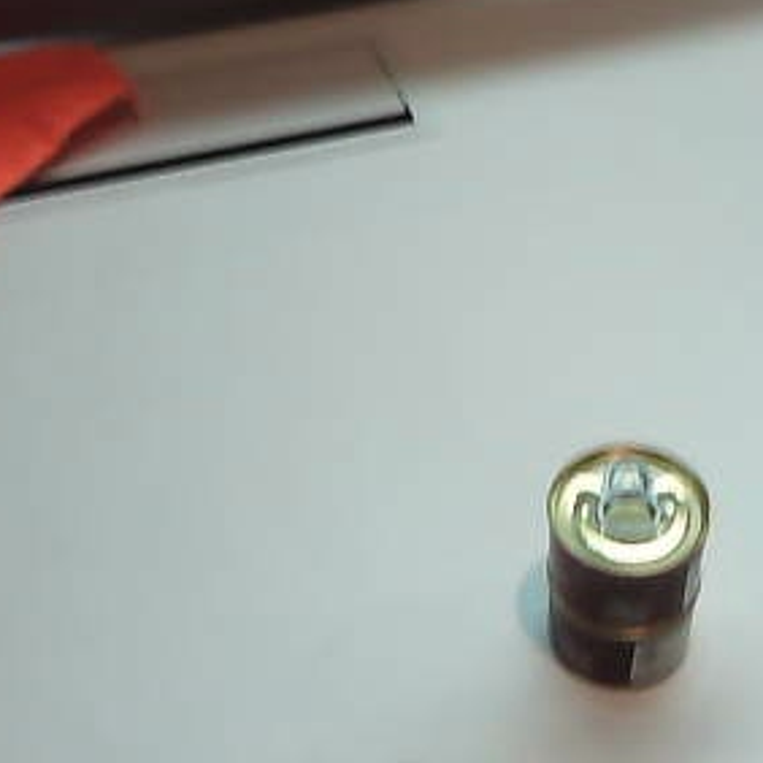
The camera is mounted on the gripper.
Q1. Before I do anything, I need to know how wide the stacked tomato cans is. Round it. Write numbers in words.
A1. five centimetres

Q2. How much does the stacked tomato cans measure along its longest side? Round it. Write numbers in words.
A2. nine centimetres

